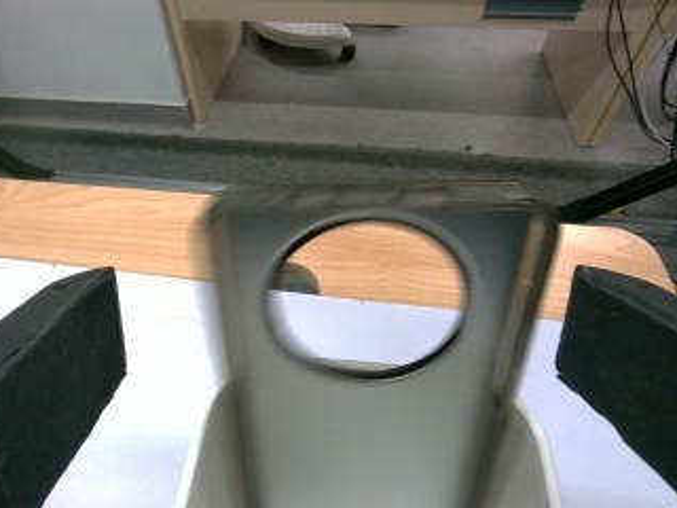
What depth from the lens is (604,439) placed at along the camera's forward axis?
0.228 metres

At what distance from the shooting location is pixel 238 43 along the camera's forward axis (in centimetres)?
173.7

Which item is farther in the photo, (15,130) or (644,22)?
(15,130)

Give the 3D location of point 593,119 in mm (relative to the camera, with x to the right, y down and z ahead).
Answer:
(703, -373, 1334)

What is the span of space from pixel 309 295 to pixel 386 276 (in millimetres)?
52

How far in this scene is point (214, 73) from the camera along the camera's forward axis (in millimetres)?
1523

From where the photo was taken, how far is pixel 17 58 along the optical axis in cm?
128.6

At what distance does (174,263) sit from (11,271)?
0.341 feet

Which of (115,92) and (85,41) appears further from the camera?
(115,92)

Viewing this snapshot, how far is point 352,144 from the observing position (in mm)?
1418

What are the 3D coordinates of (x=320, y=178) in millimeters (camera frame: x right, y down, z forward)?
(-54, -216, 1322)

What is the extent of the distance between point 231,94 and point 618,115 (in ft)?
4.139

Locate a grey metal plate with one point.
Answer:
(358, 434)

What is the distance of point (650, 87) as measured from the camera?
1.448 metres

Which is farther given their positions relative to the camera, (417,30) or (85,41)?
(417,30)

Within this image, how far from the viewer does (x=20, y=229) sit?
32.6 cm

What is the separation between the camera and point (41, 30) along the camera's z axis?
1217 mm

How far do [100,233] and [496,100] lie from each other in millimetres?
1509
